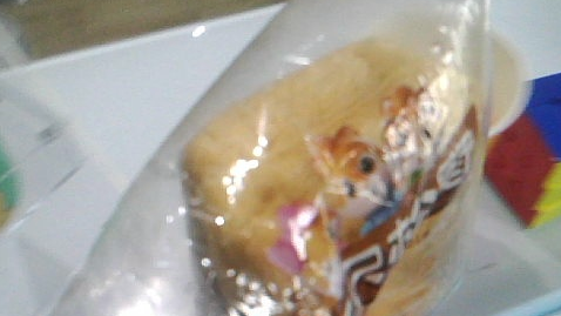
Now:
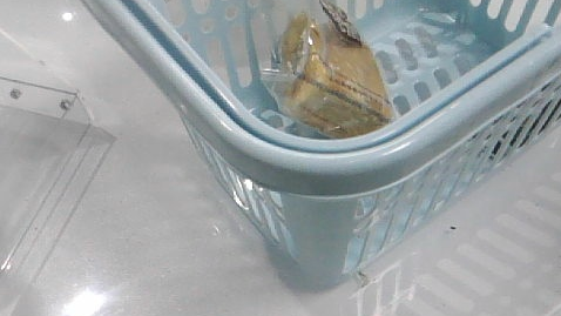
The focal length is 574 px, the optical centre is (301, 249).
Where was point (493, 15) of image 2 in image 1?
out of view
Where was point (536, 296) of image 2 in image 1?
out of view
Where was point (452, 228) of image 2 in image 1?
out of view
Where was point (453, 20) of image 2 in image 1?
out of view
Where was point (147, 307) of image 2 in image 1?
out of view
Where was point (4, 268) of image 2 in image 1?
out of view
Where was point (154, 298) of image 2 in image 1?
out of view
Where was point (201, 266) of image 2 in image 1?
out of view
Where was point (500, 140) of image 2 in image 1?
out of view
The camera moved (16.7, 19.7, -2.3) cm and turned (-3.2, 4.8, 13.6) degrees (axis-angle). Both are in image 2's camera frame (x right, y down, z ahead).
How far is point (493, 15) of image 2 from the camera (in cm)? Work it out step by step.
Same point in image 1: out of view, so can't triangulate
Depth ≈ 46.5 cm
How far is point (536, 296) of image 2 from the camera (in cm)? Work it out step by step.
Same point in image 1: out of view, so can't triangulate
Depth ≈ 38.5 cm
